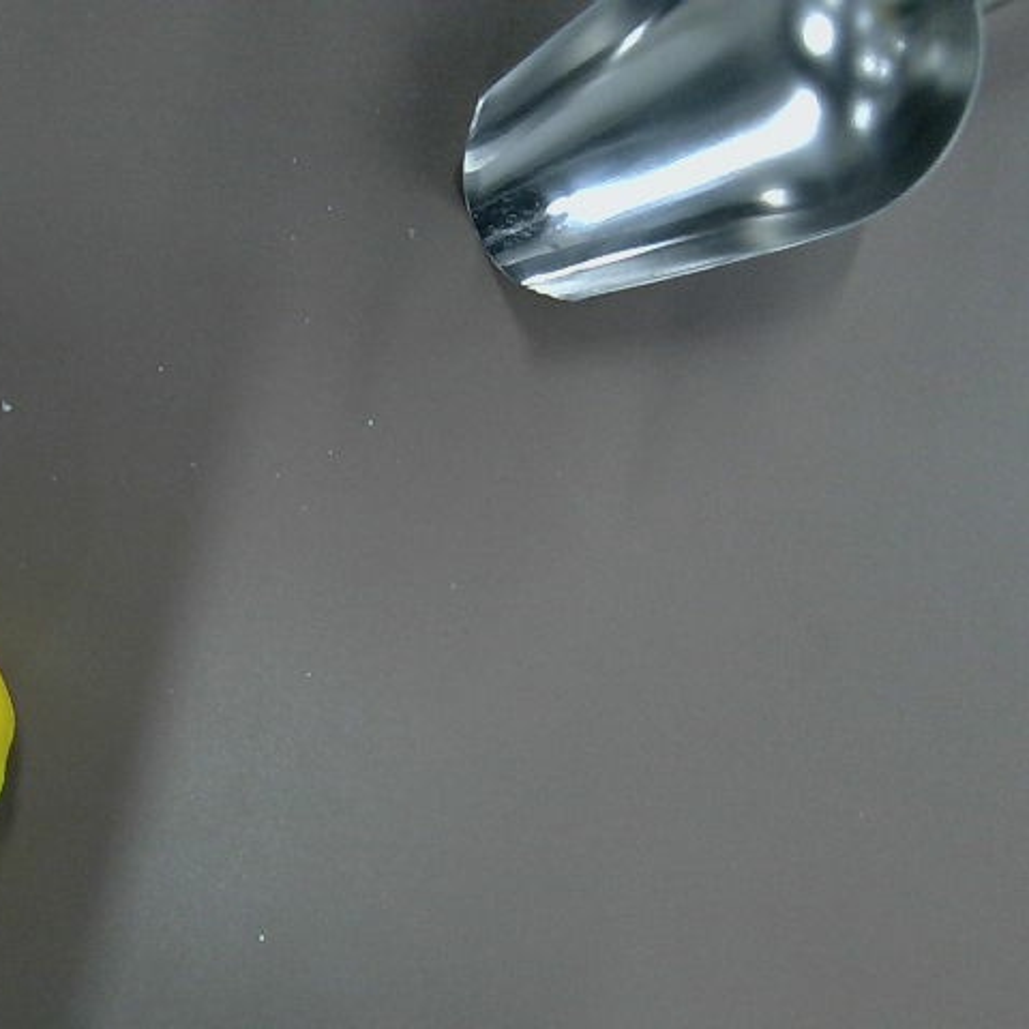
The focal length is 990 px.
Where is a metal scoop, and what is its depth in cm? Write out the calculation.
Location: (676, 138)
Endpoints: (466, 150), (944, 150)
Span in the image = 944 − 466 = 478 px
Real span ≈ 13.9 cm
Depth = focal length × real span / span in the image = 990 × 13.9 / 478 = 28.8 cm
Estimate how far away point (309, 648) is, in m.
0.33
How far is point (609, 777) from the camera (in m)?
0.34
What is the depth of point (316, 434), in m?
0.33
